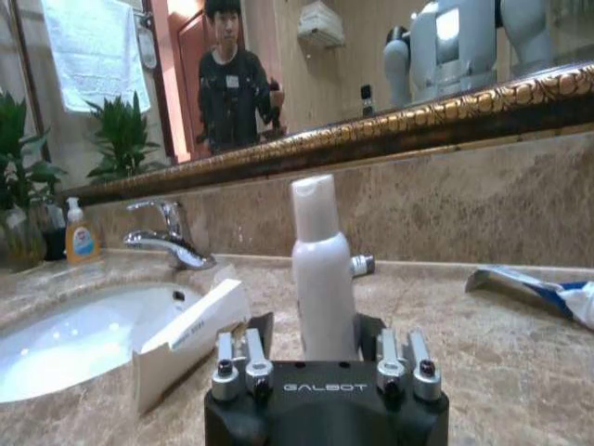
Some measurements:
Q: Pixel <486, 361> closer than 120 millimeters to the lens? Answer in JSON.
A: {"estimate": false}
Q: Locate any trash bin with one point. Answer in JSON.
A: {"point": null}
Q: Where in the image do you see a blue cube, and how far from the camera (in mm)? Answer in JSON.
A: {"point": null, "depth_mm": null}
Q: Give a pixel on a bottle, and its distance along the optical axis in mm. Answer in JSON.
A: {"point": [321, 269], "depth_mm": 193}
